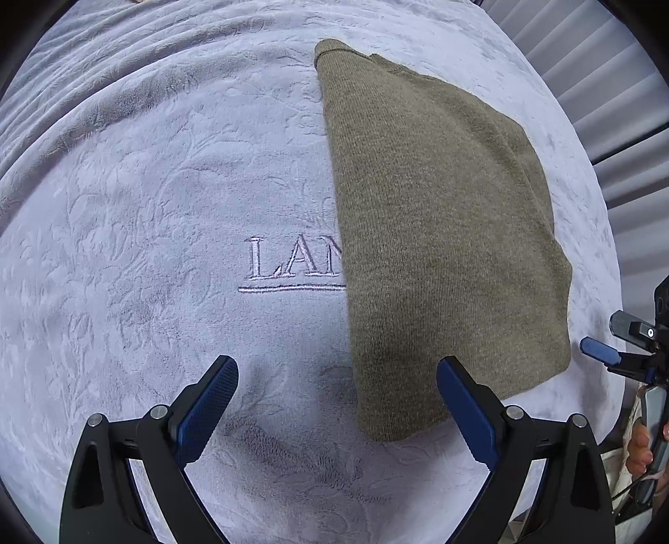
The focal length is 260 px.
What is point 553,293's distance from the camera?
16.2 centimetres

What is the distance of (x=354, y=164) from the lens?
0.449 ft

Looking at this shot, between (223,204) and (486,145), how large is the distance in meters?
0.20

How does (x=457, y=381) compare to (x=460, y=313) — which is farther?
(x=460, y=313)

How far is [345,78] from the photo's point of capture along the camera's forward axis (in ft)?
0.50

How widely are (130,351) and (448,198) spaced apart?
22.2 cm

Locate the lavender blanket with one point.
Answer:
(146,209)

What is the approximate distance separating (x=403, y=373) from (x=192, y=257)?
0.14 meters

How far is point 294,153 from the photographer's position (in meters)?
0.16

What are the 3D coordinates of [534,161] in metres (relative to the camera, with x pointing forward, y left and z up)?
(0.179, -0.199, 0.124)

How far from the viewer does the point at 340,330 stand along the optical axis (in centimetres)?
14.8

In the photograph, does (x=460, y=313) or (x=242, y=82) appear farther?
(x=242, y=82)

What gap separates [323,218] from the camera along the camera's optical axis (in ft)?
0.52

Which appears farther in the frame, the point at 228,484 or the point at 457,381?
the point at 228,484

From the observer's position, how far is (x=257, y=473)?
0.12 m

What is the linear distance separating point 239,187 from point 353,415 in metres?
0.16

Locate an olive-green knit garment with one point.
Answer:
[443,234]

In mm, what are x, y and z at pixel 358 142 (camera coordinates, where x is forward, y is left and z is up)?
(138, -13, 86)

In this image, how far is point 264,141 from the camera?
0.16 metres
